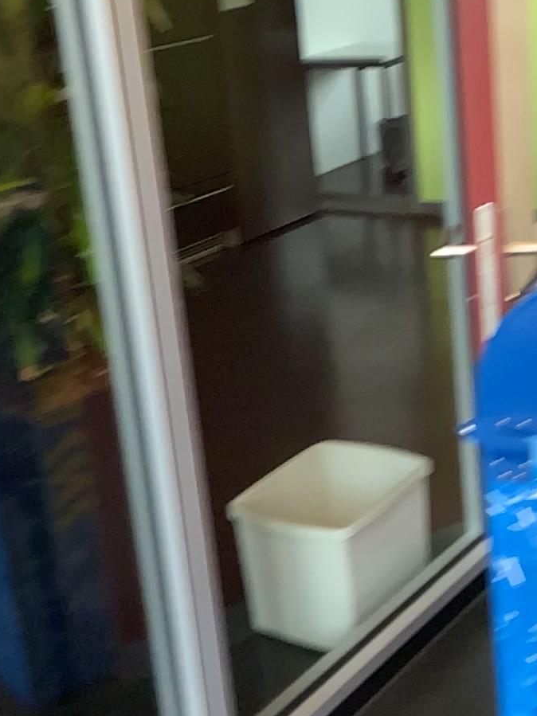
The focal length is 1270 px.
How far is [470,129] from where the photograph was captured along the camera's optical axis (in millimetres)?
1857

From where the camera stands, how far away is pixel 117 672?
2.64 meters

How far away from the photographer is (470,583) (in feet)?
9.61

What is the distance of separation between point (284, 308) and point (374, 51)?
23.2 inches

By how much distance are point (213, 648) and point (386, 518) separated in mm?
791

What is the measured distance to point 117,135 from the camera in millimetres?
1890

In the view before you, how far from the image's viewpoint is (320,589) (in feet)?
9.12

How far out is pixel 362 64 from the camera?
2702 millimetres

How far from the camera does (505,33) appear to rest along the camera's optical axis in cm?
180

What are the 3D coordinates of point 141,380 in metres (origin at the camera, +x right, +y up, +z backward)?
(-0.20, -0.03, -1.97)

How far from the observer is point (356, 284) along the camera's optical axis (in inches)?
111

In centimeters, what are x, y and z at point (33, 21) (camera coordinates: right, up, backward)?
(-44, 64, -238)

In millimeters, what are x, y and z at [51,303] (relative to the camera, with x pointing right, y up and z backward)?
(-396, 102, -2331)

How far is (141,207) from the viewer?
194cm
